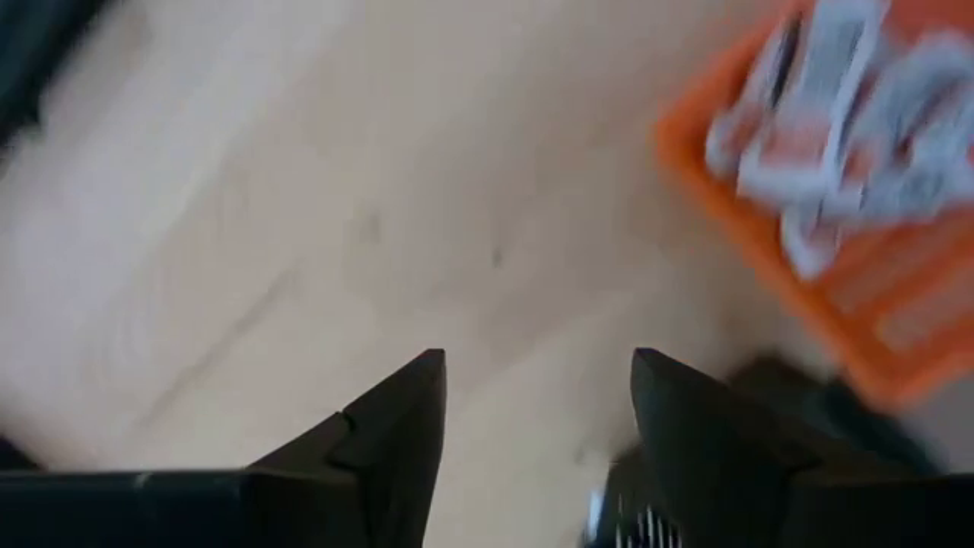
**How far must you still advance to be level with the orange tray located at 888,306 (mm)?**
54

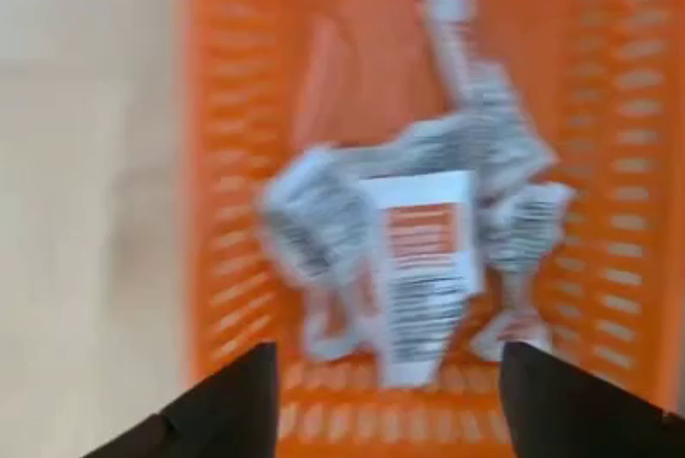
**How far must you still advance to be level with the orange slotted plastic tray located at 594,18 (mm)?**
74

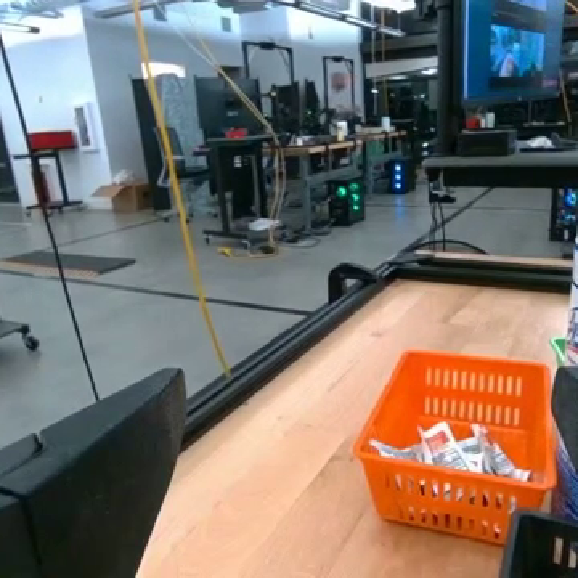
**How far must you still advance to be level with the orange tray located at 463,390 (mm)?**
258

